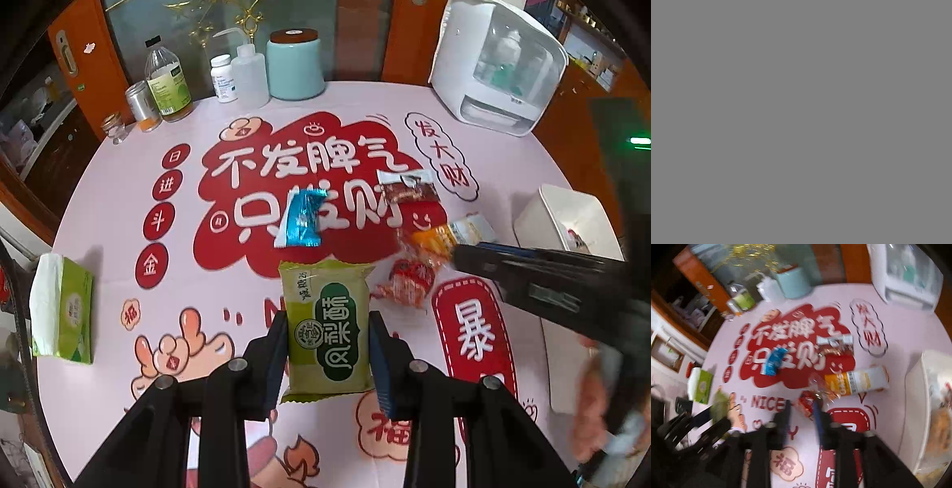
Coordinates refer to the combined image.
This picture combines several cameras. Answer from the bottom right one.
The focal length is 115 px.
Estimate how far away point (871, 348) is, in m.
0.224
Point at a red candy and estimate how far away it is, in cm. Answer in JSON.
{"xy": [807, 406], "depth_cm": 18.6}
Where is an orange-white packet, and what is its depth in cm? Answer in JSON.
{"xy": [857, 382], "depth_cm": 19.2}
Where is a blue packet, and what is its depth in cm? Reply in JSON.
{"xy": [774, 361], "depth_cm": 26.7}
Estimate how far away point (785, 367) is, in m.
0.274
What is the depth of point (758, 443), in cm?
5.8
